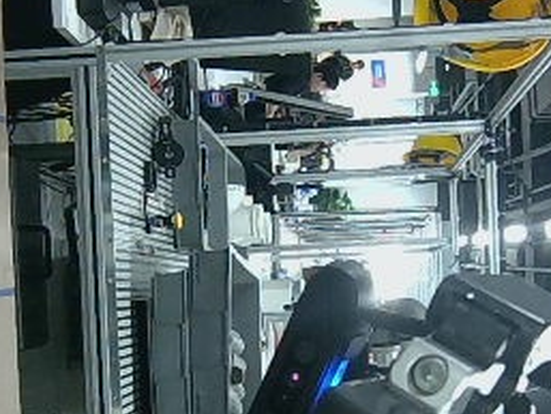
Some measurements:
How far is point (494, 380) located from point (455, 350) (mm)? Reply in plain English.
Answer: Between point (494, 380) and point (455, 350), the distance is 12 millimeters.
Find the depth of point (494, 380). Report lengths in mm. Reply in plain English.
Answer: Looking through the camera, point (494, 380) is about 239 millimeters away.
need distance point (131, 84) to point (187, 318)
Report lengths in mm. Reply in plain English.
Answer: Point (131, 84) and point (187, 318) sit about 561 millimeters from each other.
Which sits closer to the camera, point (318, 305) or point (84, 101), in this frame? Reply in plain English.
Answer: Of point (84, 101) and point (318, 305), the one nearer the lens is point (318, 305).
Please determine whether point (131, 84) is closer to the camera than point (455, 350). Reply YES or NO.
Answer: NO.
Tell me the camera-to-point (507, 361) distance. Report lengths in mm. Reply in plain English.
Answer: The camera is separated from point (507, 361) by 242 millimeters.
